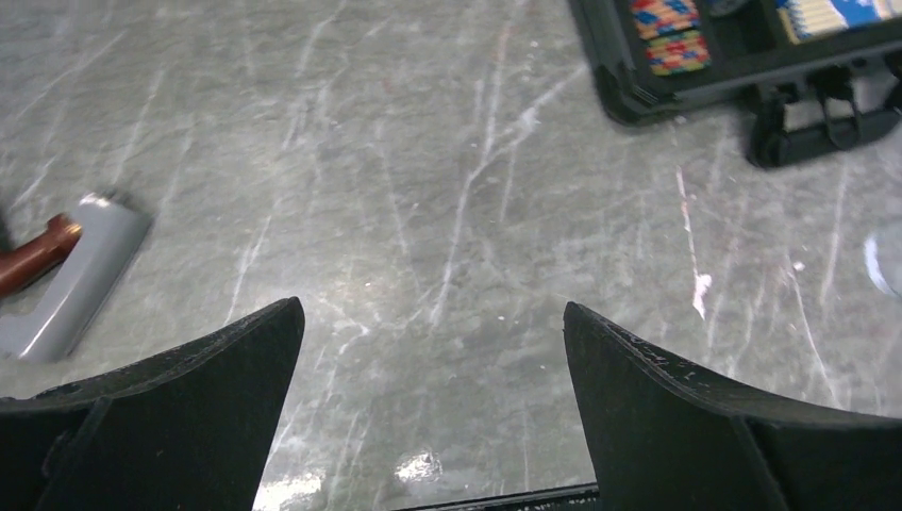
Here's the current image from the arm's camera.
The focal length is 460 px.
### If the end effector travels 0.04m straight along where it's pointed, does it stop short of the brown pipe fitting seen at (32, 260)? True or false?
True

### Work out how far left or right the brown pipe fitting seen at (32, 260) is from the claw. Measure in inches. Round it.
left by 10

